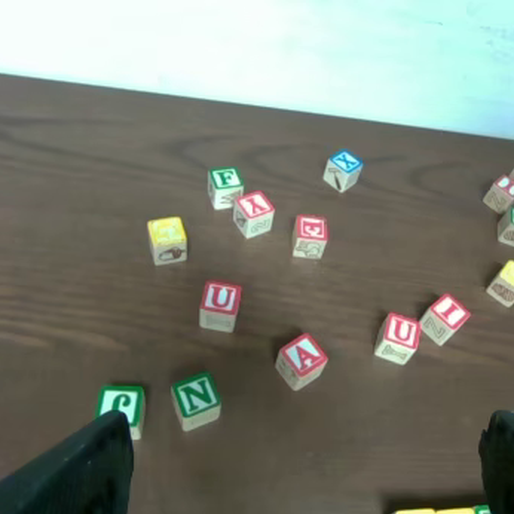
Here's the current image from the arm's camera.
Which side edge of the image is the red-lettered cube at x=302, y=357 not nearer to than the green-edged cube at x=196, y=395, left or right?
Left

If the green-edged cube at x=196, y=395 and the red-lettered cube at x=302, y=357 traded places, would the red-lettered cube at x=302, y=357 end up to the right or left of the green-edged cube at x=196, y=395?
Left

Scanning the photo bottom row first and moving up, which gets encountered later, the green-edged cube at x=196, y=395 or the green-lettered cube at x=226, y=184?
The green-lettered cube

